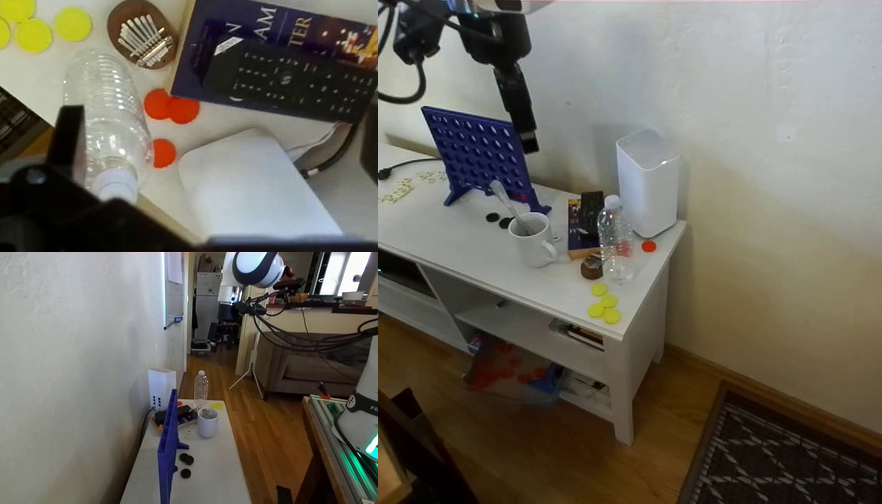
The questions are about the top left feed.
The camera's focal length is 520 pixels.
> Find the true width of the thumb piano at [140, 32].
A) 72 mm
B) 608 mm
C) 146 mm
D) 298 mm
A
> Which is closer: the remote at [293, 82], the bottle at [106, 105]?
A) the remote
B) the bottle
B
